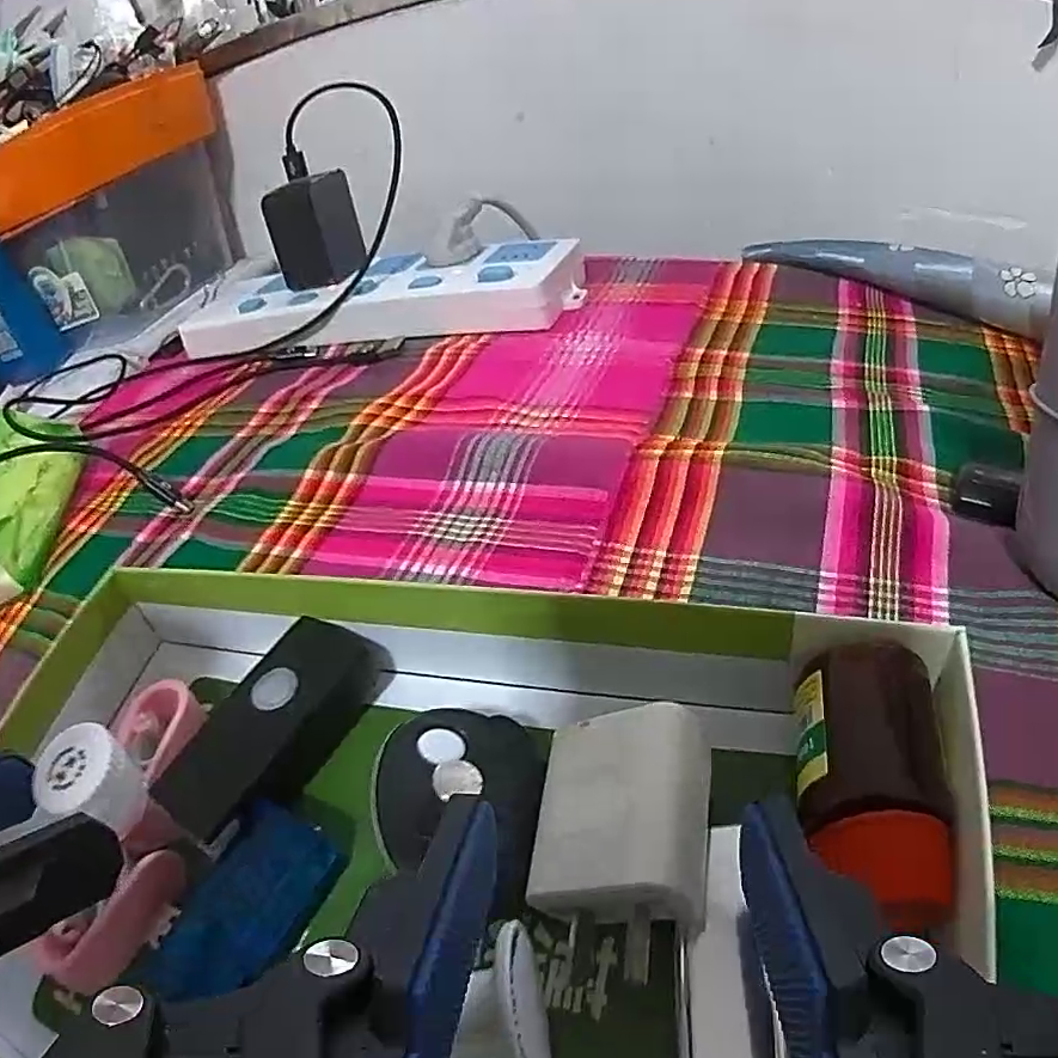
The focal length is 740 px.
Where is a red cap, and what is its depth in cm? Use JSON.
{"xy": [884, 868], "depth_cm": 11.8}
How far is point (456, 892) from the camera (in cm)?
9.3
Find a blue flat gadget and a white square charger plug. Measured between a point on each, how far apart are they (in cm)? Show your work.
Blue flat gadget: pixel (246, 892), depth ≈ 13.9 cm
White square charger plug: pixel (622, 808), depth ≈ 13.5 cm
Difference in the image plane ≈ 8.5 cm
Depth difference = 13.9 − 13.5 = 0.4 cm
Straight-line distance = √(difference in the image plane² + depth difference²) = √(8.5² + 0.4²) = 8.5 cm
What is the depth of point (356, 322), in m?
0.354
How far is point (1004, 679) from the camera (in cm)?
17.5
